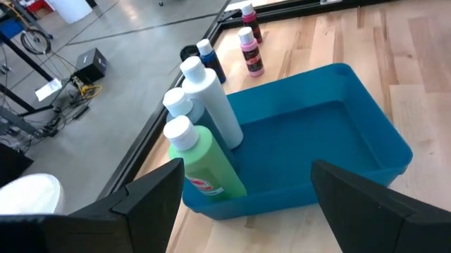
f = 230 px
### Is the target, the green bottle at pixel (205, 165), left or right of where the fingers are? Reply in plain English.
In this image, the green bottle at pixel (205, 165) sits on the gripper's left.

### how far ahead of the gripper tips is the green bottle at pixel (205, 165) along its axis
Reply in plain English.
The along-axis distance from the fingertips to the green bottle at pixel (205, 165) works out to 10.5 cm.

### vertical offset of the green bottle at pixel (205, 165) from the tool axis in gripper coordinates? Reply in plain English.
For the arm to point straight at the green bottle at pixel (205, 165), its up/down shift in the tool frame is 5.7 cm down.

